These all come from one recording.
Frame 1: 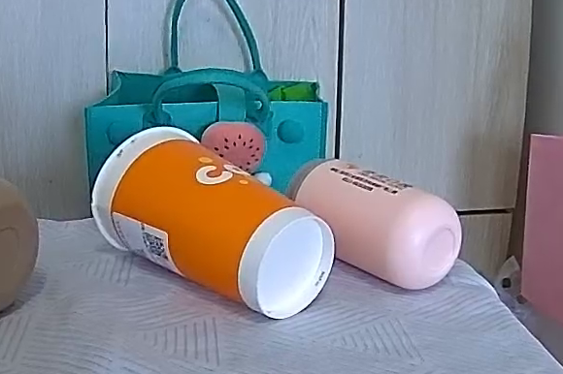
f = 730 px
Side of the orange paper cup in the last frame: left.
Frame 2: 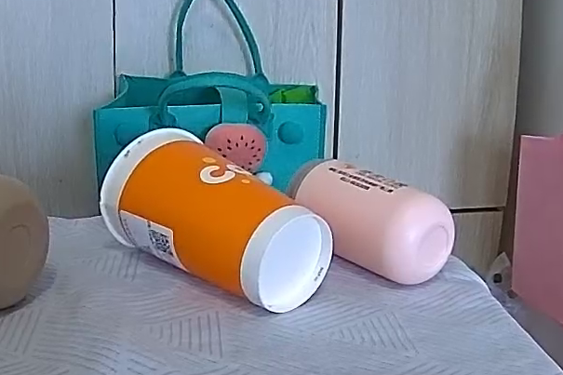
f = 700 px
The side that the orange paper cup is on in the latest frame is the left.
